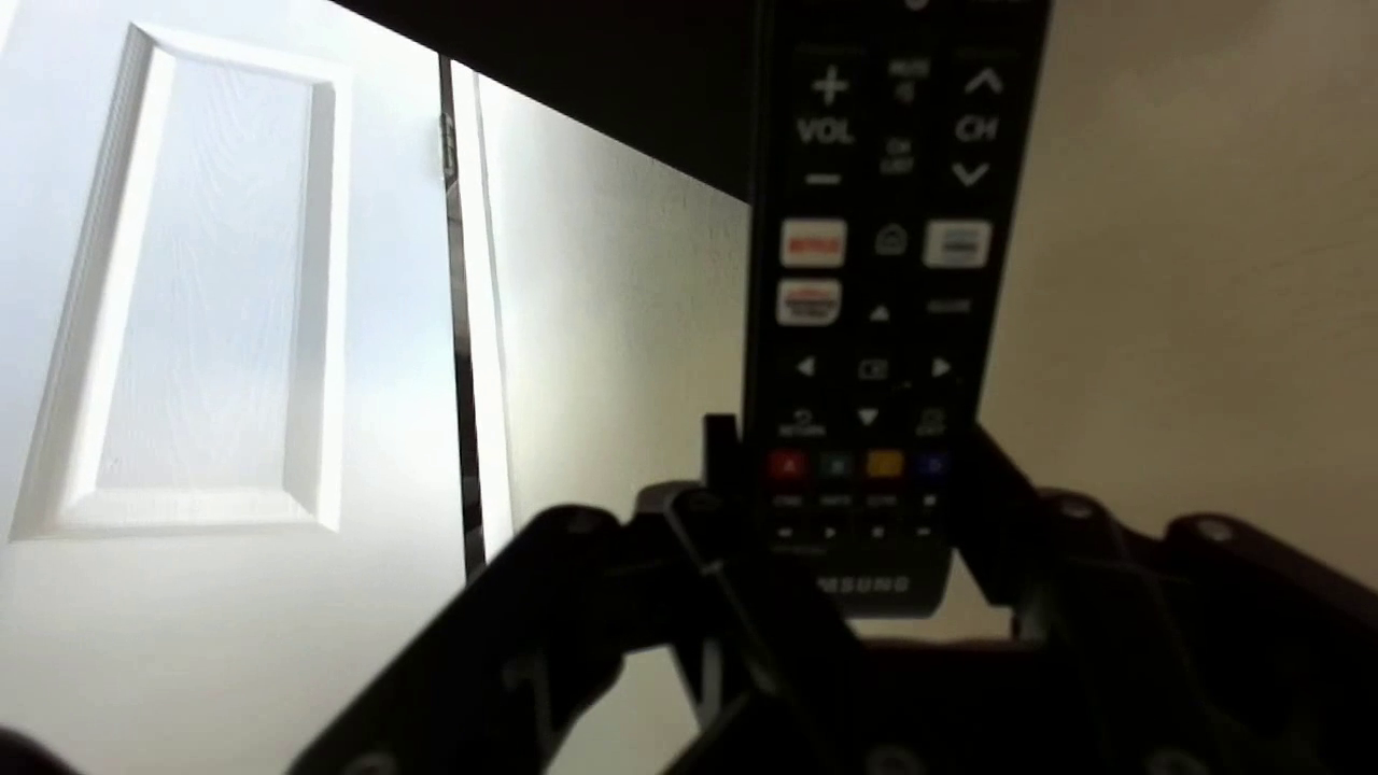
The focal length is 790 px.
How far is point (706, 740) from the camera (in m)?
0.083
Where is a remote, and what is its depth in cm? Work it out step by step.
Position in the image: (884, 280)
Edges: (748, 298), (994, 310)
Span in the image = √((994 − 748)² + (310 − 298)²) = 246 px
Real span ≈ 4.3 cm
Depth = focal length × real span / span in the image = 790 × 4.3 / 246 = 13.8 cm
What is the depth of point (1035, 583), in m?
0.123
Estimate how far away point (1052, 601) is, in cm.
10.4
